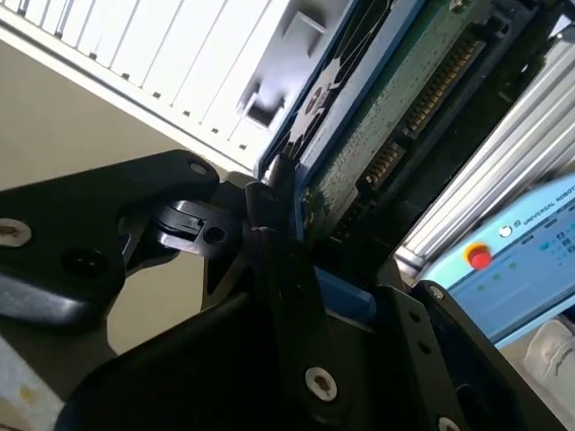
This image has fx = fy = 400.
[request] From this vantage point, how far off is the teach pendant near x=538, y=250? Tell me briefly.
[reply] Roughly 0.558 m.
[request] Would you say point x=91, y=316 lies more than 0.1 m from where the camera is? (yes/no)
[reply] no
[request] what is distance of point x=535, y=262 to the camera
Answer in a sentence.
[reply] The depth is 0.567 m.
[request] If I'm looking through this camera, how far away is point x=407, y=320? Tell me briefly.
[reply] 0.095 m or so.
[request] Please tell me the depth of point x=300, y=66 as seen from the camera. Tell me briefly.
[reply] 0.459 m or so.
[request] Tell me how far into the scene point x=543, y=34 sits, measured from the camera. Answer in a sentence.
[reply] It's 0.090 m away.
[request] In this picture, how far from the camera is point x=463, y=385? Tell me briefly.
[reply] 0.099 m.
